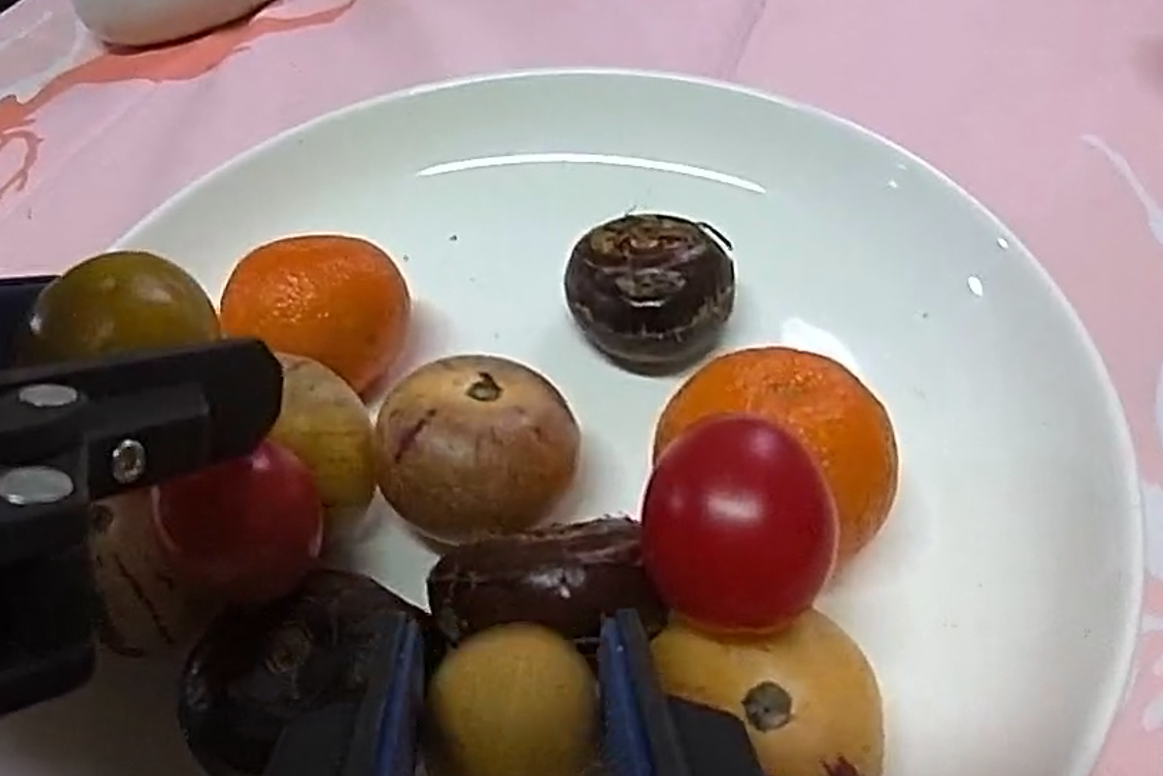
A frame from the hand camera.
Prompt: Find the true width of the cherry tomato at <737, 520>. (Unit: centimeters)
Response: 2.9 cm

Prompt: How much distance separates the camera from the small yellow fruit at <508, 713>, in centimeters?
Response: 11.0 cm

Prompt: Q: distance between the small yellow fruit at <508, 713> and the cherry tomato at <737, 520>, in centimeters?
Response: 4.1 cm

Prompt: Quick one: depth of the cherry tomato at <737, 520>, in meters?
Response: 0.119 m

